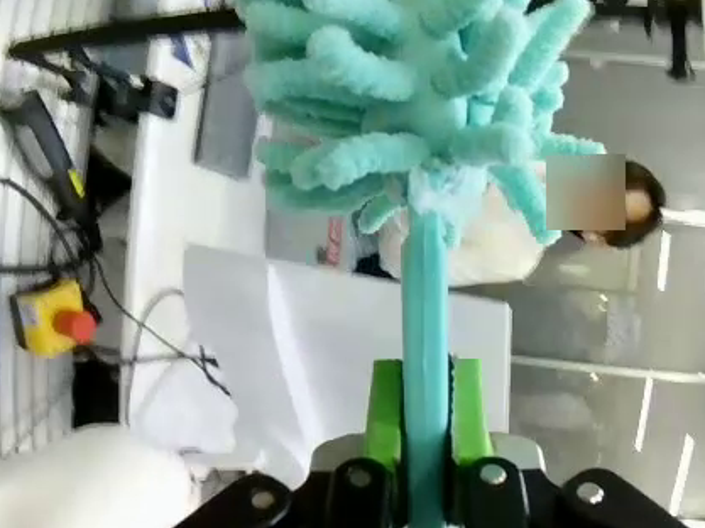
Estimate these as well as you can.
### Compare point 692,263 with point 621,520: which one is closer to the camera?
point 621,520

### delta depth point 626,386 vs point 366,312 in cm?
171.0 centimetres

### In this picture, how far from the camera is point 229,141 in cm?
91.0 centimetres

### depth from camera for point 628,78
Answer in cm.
220.1 centimetres

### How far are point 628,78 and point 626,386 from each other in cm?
124.6 centimetres

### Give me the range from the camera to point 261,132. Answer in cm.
98.3 centimetres

